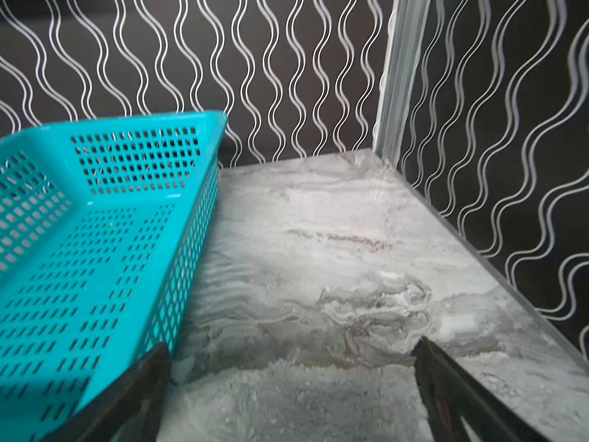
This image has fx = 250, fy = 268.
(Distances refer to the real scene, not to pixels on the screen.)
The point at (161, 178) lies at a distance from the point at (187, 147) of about 6 cm.
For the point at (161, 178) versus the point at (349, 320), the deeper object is the point at (161, 178).
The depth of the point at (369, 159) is 43 cm.
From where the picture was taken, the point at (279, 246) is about 28 cm away.
